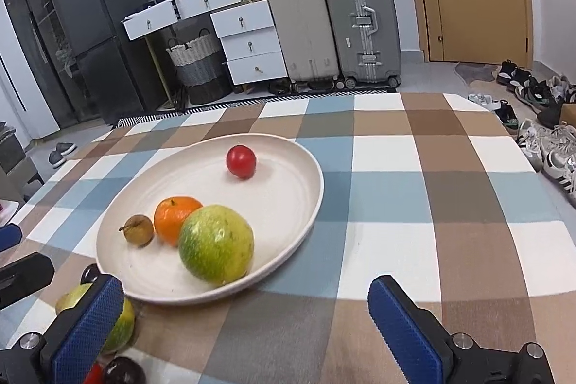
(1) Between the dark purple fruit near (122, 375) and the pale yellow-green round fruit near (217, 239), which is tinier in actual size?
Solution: The dark purple fruit.
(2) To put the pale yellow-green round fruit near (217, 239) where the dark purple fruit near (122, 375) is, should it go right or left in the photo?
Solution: Left.
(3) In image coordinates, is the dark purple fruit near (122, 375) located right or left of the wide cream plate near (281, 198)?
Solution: Left.
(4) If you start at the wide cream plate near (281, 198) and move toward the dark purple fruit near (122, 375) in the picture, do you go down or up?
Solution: Down.
